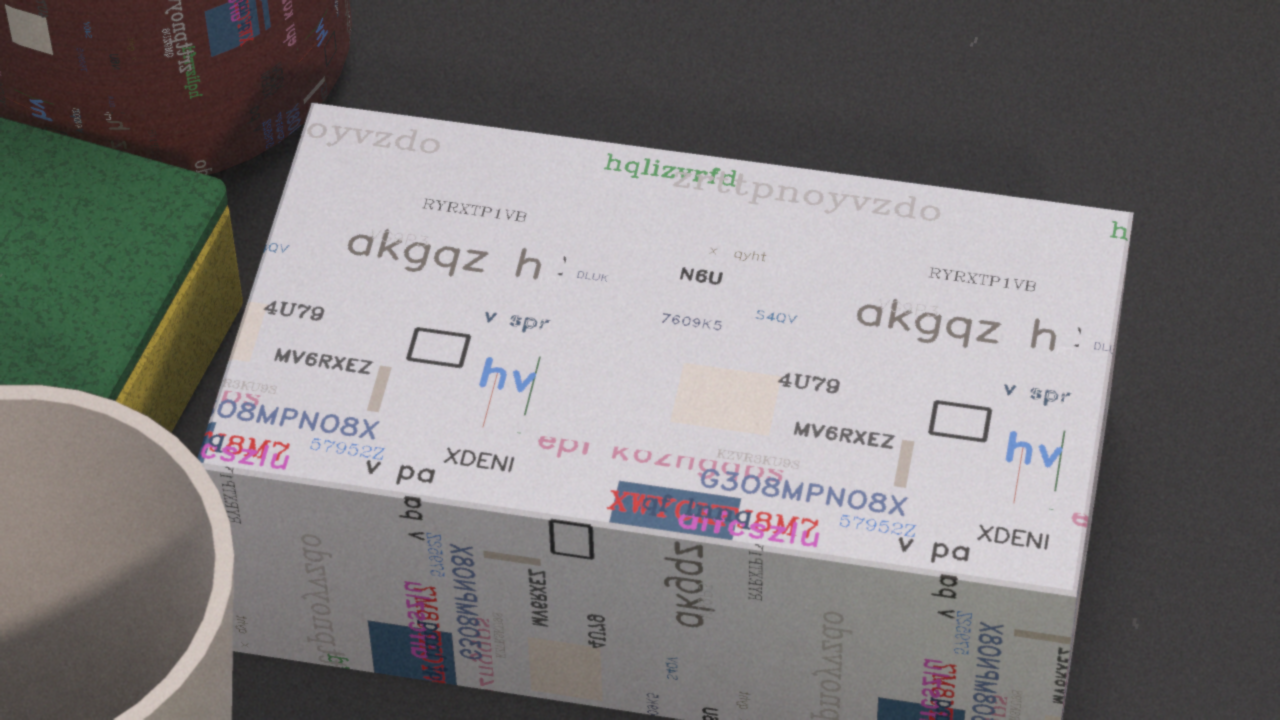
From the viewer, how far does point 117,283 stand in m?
0.78

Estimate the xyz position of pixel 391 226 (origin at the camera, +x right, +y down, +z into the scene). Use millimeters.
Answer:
(-48, -26, 762)

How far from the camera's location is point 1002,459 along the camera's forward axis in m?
0.72

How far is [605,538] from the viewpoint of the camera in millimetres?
720

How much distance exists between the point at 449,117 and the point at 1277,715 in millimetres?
227

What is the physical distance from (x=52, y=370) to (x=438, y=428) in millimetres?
87

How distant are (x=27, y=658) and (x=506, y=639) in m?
0.09

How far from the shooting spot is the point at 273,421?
0.73 metres

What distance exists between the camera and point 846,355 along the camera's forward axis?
2.429 ft

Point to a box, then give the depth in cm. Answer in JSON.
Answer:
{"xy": [666, 427], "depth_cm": 73.1}

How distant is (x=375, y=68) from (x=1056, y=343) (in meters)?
0.20

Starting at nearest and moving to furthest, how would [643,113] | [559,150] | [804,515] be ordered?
[804,515] < [559,150] < [643,113]

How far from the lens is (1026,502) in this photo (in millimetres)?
719

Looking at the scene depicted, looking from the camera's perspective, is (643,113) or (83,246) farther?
(643,113)

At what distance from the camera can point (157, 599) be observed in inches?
27.58

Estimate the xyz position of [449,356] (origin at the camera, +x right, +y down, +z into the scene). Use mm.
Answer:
(-36, -1, 742)

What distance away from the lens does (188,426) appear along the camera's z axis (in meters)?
0.81

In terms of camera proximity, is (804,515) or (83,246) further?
(83,246)
